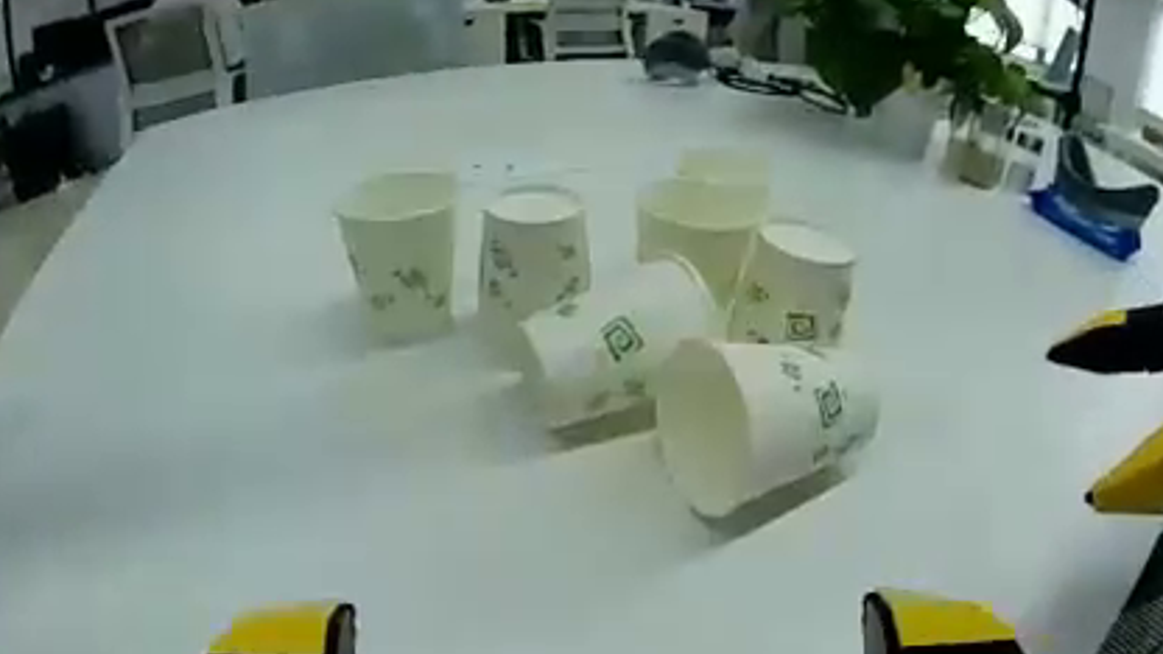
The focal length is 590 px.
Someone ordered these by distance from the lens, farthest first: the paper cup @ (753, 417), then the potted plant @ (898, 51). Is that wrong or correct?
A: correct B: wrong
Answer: B: wrong
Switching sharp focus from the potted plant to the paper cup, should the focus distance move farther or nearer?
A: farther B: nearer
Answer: B: nearer
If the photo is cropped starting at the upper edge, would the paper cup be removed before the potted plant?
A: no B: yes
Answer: A: no
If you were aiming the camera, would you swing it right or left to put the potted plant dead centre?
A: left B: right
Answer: B: right
